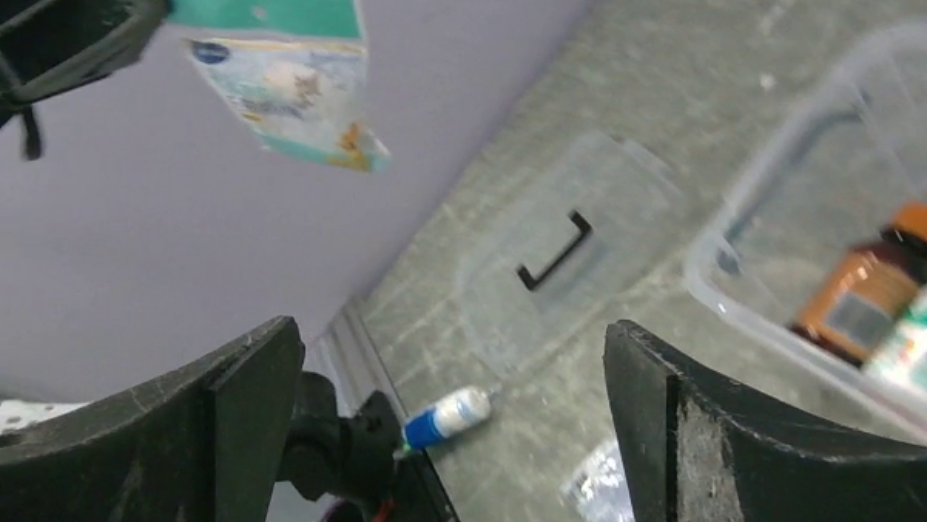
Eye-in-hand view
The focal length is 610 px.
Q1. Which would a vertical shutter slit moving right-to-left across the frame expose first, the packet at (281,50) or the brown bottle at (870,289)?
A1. the brown bottle

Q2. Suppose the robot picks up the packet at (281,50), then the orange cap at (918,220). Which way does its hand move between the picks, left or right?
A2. right

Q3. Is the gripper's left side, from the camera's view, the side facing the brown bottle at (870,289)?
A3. no

